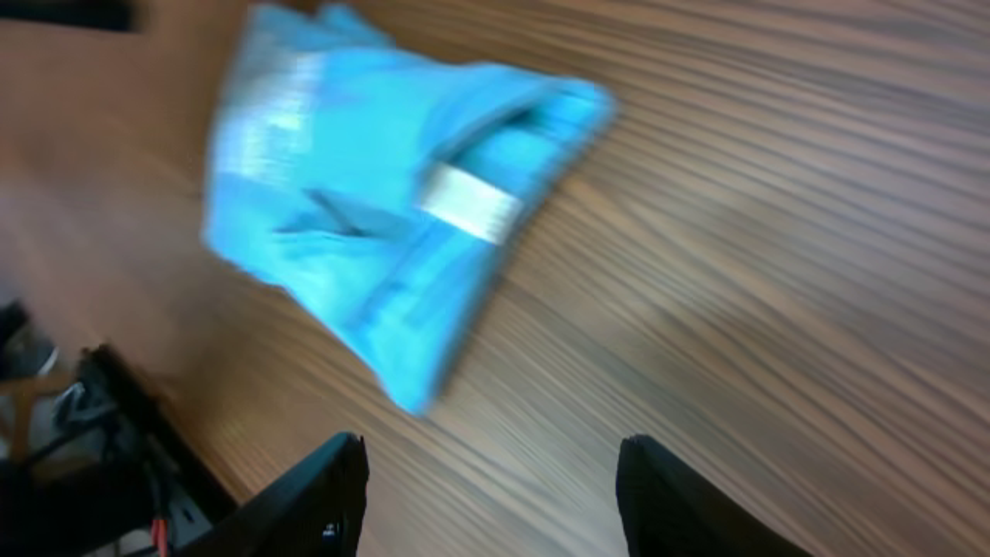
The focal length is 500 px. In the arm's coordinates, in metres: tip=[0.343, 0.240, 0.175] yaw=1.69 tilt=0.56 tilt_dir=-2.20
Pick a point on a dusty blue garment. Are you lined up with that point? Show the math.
Dusty blue garment: at (345, 116)
Going straight down, the gripper lands at: (640, 325)
Error right in the image ≈ -0.158 m
Error up in the image ≈ 0.114 m
Image right, in the arm's axes = (cos(yaw), sin(yaw)) = (cos(1.69), sin(1.69)) = (-0.119, 0.993)
Image up, in the arm's axes = (-sin(yaw), cos(yaw)) = (-0.993, -0.119)
Move = error right * image right + error up * image up = -0.158 * (-0.119, 0.993) + 0.114 * (-0.993, -0.119) = (-0.094, -0.170) m
Goal = tip + move = (0.343, 0.240) + (-0.094, -0.170) = (0.249, 0.070) m
Length of the move = sqrt((-0.094)^2 + (-0.170)^2) = 0.194 m
Lined up (within 0.02 m)? 0.194 >= 0.02, so no
